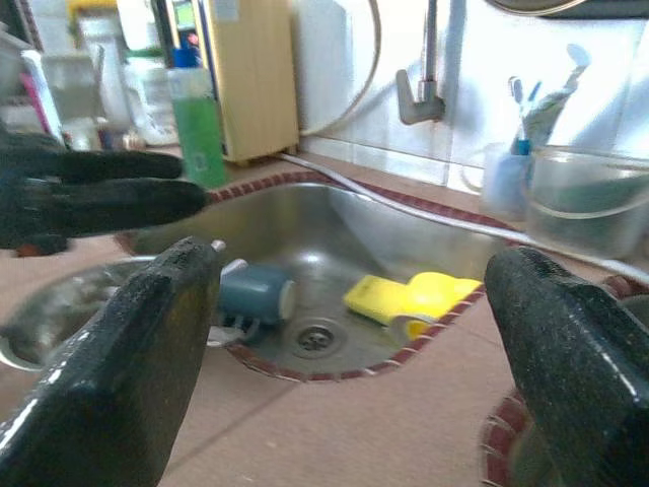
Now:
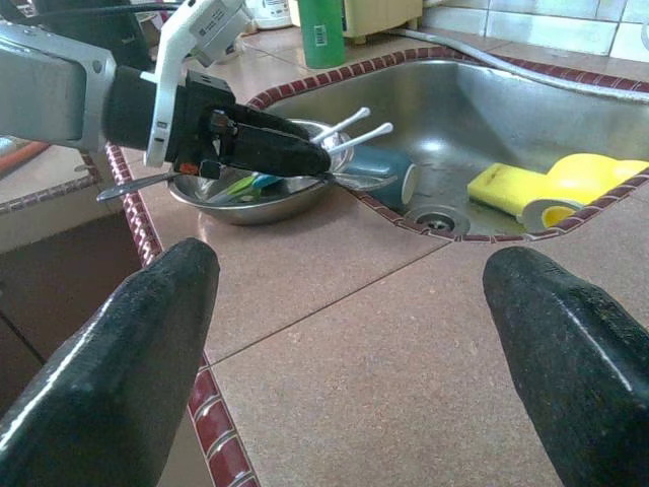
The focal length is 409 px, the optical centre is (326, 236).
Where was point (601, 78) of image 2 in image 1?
[439, 207]
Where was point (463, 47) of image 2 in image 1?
[332, 174]
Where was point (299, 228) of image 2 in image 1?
hidden
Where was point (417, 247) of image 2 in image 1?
[265, 391]
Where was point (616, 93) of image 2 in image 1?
[450, 222]
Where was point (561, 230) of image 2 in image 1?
[397, 364]
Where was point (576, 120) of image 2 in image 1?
[426, 240]
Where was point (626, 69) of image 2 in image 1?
[456, 199]
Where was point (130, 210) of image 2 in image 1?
out of view
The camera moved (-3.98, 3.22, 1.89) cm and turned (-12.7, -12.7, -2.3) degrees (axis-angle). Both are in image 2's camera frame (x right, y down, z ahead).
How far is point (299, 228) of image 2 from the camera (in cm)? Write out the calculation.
In image 1: hidden, so can't triangulate
Depth by eye ≈ 29.0 cm
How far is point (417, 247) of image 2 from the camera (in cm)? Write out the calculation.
In image 1: (265, 391)
Lens distortion: small
Without the rotation = (265, 391) rotated by (12.7, 12.7, 2.3) degrees = (353, 292)
Shift in x = 353 − 417 = -64 px
Pixels from centre = 353 − 326 = 27 px
Depth = (focal length × move right − pixels from centre × move ahead) / shift = (409 × (-3.98) − 27 × 1.89) / (-64) = (-1627.82 − 51.03) / (-64) = -1678.85 / (-64) = 26.2 cm
